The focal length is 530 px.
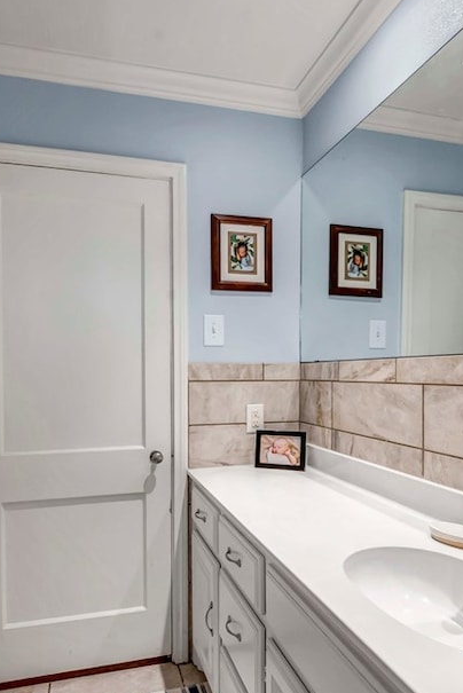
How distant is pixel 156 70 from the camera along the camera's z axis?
2.14m

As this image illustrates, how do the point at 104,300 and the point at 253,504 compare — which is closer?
the point at 253,504

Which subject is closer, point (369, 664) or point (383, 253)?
point (369, 664)

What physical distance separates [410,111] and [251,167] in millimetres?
837

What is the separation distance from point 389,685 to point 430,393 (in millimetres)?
904

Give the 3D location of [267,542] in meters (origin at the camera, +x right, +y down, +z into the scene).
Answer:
(0.09, 0.47, 1.21)

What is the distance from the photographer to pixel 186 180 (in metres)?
2.21

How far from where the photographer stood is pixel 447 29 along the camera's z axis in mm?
1429

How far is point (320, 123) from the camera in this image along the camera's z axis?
7.17ft

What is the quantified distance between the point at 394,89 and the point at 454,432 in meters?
1.05

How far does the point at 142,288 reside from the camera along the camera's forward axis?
2.14 m

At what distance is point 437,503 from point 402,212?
88cm

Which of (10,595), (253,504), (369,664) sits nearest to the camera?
(369,664)

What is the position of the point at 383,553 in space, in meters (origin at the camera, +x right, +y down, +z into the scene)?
(0.35, 0.48, 1.17)

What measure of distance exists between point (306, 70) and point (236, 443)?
4.96 ft

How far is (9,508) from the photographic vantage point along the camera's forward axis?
2010 millimetres

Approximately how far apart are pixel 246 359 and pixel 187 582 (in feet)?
3.19

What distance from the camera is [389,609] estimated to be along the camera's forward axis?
3.57 ft

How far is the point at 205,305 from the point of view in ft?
7.23

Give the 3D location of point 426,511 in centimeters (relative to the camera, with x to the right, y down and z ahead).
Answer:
(55, 46, 141)

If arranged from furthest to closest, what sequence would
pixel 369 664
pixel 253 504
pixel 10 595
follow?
pixel 10 595 → pixel 253 504 → pixel 369 664

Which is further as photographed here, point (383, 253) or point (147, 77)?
point (147, 77)

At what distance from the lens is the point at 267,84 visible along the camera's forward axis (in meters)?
2.24
